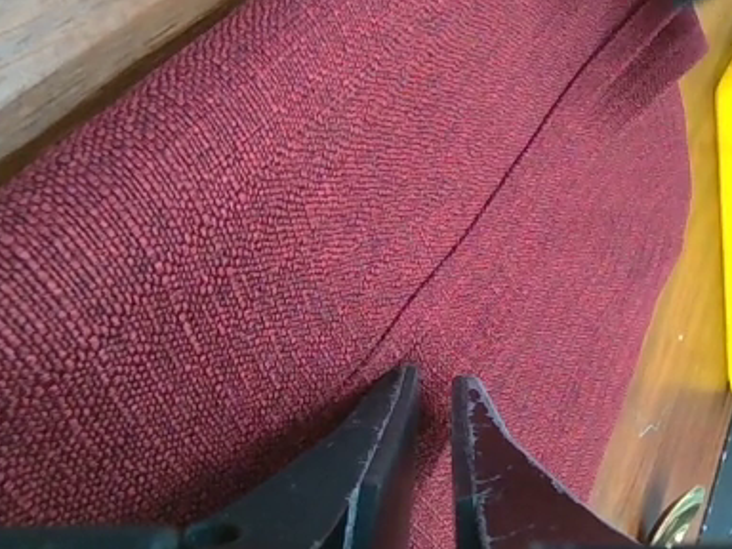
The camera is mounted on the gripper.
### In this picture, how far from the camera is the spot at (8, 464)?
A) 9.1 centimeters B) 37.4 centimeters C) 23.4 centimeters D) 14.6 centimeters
A

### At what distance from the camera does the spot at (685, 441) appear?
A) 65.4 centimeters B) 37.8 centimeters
B

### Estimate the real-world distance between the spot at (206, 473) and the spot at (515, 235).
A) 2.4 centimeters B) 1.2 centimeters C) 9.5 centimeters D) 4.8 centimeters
C

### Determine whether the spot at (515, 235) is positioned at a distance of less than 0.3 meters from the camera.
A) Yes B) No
A

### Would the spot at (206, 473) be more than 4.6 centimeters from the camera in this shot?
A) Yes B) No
A

